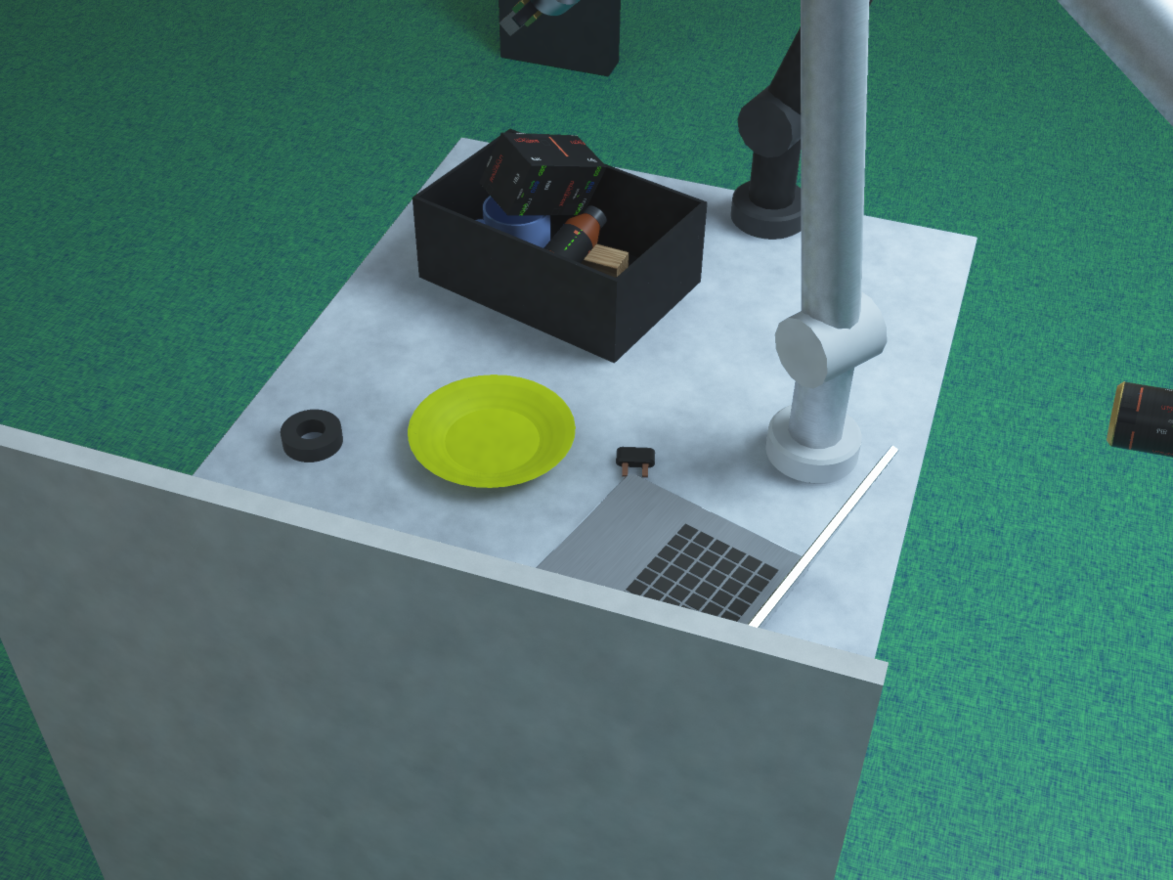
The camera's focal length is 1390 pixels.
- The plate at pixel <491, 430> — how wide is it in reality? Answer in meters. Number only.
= 0.18
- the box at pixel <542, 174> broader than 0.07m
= Yes.
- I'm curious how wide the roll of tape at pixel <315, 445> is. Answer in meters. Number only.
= 0.07
